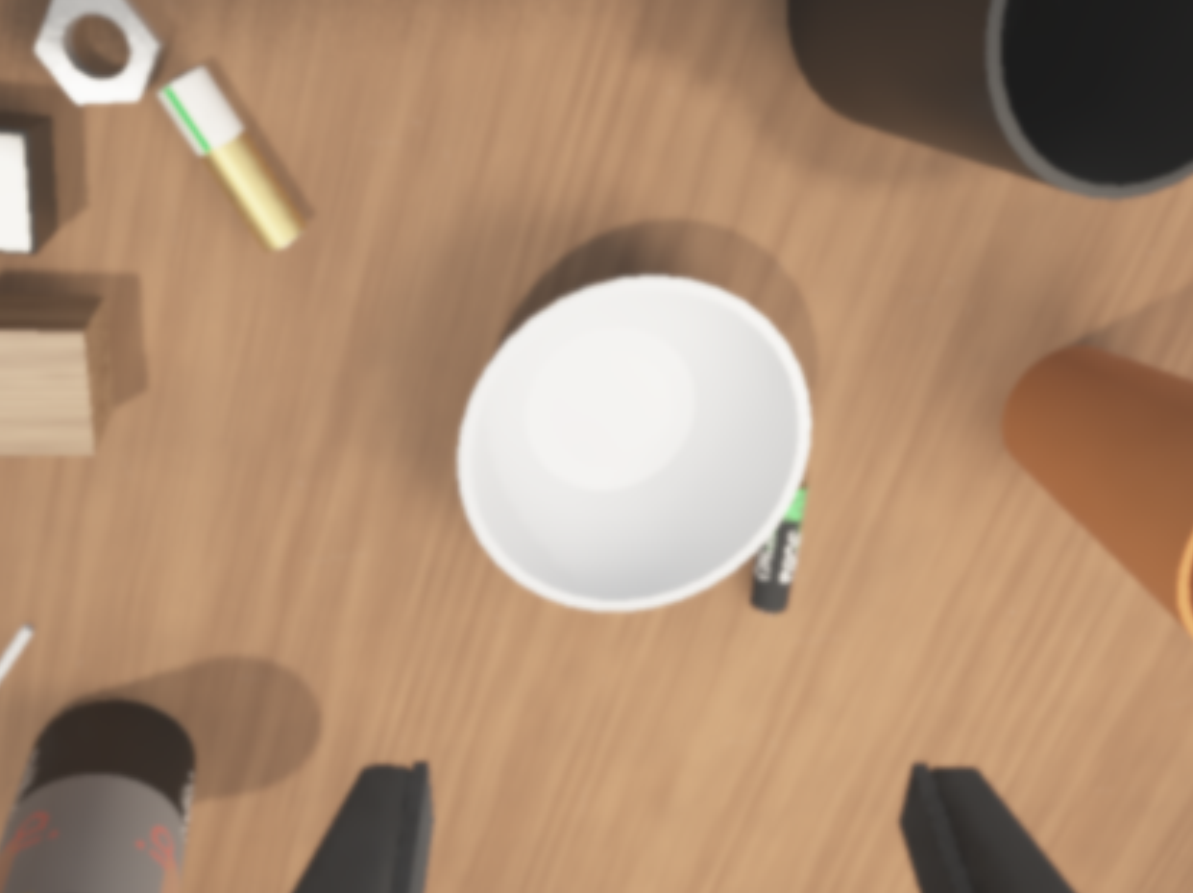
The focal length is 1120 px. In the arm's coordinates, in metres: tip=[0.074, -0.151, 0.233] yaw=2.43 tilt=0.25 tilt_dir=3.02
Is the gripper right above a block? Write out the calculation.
Block: pixel (27, 375)
Spot straight below the gripper: (434, 238)
Gap right in the picture ~ -0.112 m
Gap up in the picture ~ -0.024 m
Picture right, in the arm's axes = (cos(yaw), sin(yaw)) = (cos(2.43), sin(2.43)) = (-0.757, 0.653)
Picture up, in the arm's axes = (-sin(yaw), cos(yaw)) = (-0.653, -0.757)
Move = gap right * picture right + gap up * picture up = -0.112 * (-0.757, 0.653) + (-0.024) * (-0.653, -0.757) = (0.100, -0.055) m
Goal = tip + move = (0.074, -0.151) + (0.100, -0.055) = (0.174, -0.206) m
Distance to move = sqrt(0.100**2 + (-0.055)**2) = 0.114 m
Lined up (within 0.02 m)? 0.114 >= 0.02, so no
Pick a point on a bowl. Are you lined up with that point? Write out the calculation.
Bowl: pixel (632, 442)
Spot straight below the gripper: (434, 238)
Gap right in the picture ~ 0.063 m
Gap up in the picture ~ -0.070 m
Picture right, in the arm's axes = (cos(yaw), sin(yaw)) = (cos(2.43), sin(2.43)) = (-0.757, 0.653)
Picture up, in the arm's axes = (-sin(yaw), cos(yaw)) = (-0.653, -0.757)
Move = gap right * picture right + gap up * picture up = 0.063 * (-0.757, 0.653) + (-0.070) * (-0.653, -0.757) = (-0.002, 0.094) m
Goal = tip + move = (0.074, -0.151) + (-0.002, 0.094) = (0.072, -0.057) m
Distance to move = sqrt((-0.002)**2 + 0.094**2) = 0.094 m
Lined up (within 0.02 m)? 0.094 >= 0.02, so no
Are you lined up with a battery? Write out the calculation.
Battery: pixel (231, 159)
Spot straight below the gripper: (434, 238)
Gap right in the picture ~ -0.055 m
Gap up in the picture ~ 0.027 m
Picture right, in the arm's axes = (cos(yaw), sin(yaw)) = (cos(2.43), sin(2.43)) = (-0.757, 0.653)
Picture up, in the arm's axes = (-sin(yaw), cos(yaw)) = (-0.653, -0.757)
Move = gap right * picture right + gap up * picture up = -0.055 * (-0.757, 0.653) + 0.027 * (-0.653, -0.757) = (0.024, -0.056) m
Goal = tip + move = (0.074, -0.151) + (0.024, -0.056) = (0.098, -0.207) m
Distance to move = sqrt(0.024**2 + (-0.056)**2) = 0.061 m
Lined up (within 0.02 m)? 0.061 >= 0.02, so no
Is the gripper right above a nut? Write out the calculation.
Nut: pixel (73, 67)
Spot straight below the gripper: (434, 238)
Gap right in the picture ~ -0.091 m
Gap up in the picture ~ 0.051 m
Picture right, in the arm's axes = (cos(yaw), sin(yaw)) = (cos(2.43), sin(2.43)) = (-0.757, 0.653)
Picture up, in the arm's axes = (-sin(yaw), cos(yaw)) = (-0.653, -0.757)
Move = gap right * picture right + gap up * picture up = -0.091 * (-0.757, 0.653) + 0.051 * (-0.653, -0.757) = (0.036, -0.098) m
Goal = tip + move = (0.074, -0.151) + (0.036, -0.098) = (0.110, -0.249) m
Distance to move = sqrt(0.036**2 + (-0.098)**2) = 0.104 m
Lined up (within 0.02 m)? 0.104 >= 0.02, so no
